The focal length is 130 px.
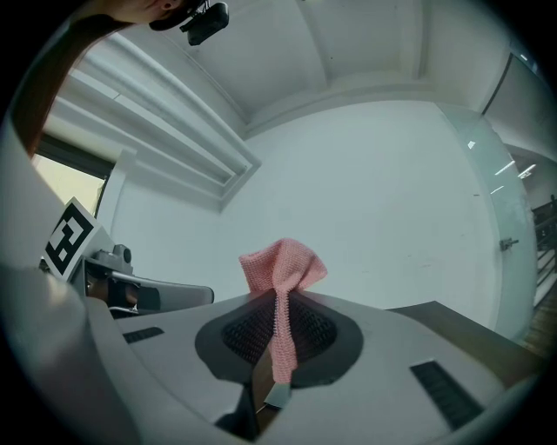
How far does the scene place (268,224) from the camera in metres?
1.10

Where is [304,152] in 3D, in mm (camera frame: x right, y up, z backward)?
(215, 660, -1118)

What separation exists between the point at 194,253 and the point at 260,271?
1219 millimetres

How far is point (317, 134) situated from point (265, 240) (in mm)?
1115

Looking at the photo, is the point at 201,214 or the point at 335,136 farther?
the point at 201,214

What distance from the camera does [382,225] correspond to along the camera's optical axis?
743 mm

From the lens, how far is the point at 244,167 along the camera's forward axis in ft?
4.44

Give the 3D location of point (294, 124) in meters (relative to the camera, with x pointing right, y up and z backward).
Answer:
(0.154, 1.112, -1.266)

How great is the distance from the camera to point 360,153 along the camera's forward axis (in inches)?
35.51

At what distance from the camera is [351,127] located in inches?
38.74

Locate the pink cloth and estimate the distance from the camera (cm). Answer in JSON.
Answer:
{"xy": [280, 286], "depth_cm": 10.3}

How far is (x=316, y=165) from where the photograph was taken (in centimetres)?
104.0

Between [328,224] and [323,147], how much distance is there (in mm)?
709

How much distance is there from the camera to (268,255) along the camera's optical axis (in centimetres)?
11.8

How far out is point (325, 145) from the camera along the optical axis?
1.05 meters

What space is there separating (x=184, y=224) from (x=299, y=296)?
126.3 centimetres

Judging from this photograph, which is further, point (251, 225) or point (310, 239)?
point (251, 225)

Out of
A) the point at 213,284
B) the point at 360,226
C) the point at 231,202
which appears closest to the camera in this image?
the point at 360,226
